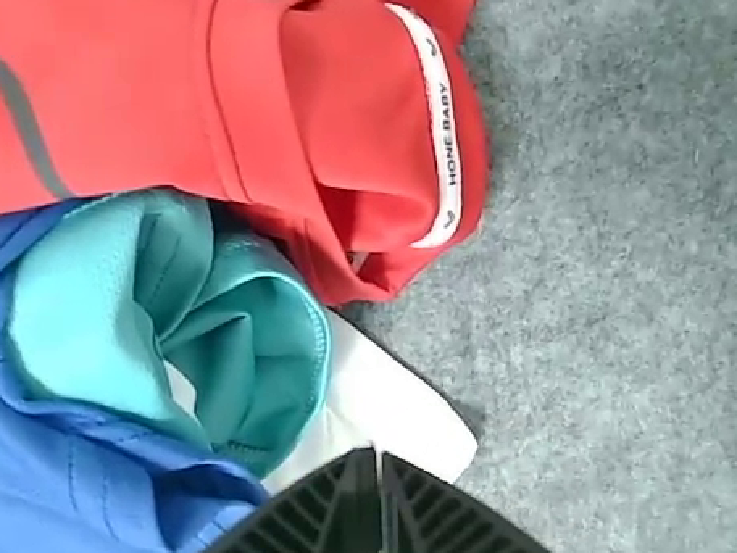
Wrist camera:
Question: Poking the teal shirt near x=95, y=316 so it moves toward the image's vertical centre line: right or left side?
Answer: left

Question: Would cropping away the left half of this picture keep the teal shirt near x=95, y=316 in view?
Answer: no

